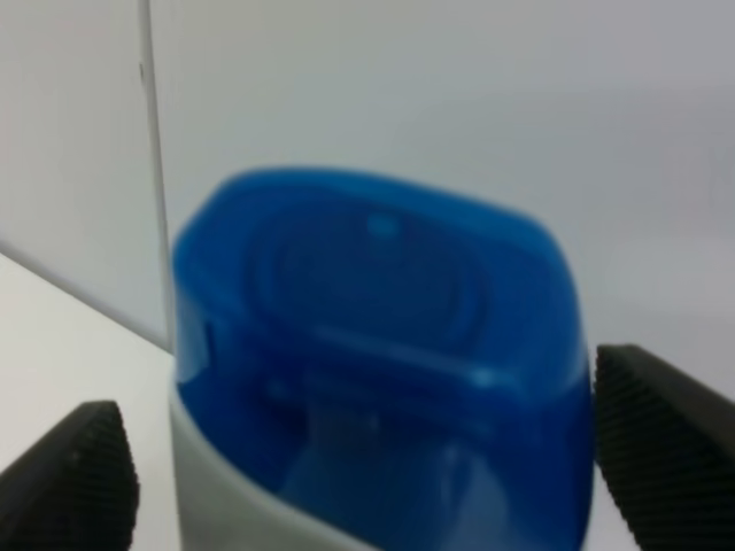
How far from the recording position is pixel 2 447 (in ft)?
0.786
